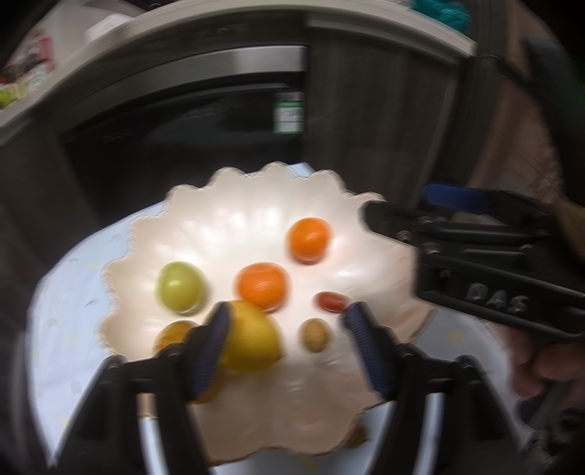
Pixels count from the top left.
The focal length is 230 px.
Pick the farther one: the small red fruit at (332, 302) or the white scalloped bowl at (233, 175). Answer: The white scalloped bowl.
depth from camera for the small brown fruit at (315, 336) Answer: Roughly 16.6 centimetres.
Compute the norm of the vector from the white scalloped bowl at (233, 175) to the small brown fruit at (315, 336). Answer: Roughly 19.9 centimetres.
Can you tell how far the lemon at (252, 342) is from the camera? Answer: Roughly 14.1 centimetres.
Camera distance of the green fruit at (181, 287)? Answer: Roughly 17.5 centimetres.
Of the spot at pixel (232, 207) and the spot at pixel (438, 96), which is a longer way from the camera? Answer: The spot at pixel (438, 96).
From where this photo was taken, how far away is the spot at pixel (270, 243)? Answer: Roughly 25.9 centimetres.
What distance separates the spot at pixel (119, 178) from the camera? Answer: Roughly 40.5 centimetres.
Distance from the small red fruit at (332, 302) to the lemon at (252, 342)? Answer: Roughly 8.4 centimetres.
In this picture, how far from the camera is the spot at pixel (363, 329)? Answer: Roughly 9.3 centimetres.
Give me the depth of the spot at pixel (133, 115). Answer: Roughly 30.6 centimetres.
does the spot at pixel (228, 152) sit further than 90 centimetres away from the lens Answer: No.
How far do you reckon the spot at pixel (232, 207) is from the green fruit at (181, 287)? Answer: Roughly 11.8 centimetres.
